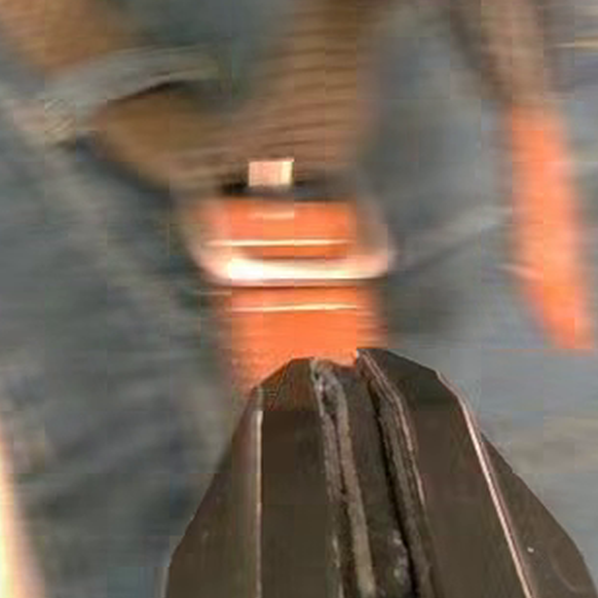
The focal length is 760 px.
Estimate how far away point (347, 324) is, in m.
0.12
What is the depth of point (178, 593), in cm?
6.0
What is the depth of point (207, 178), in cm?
13.6
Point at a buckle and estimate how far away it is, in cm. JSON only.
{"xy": [279, 230], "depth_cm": 11.9}
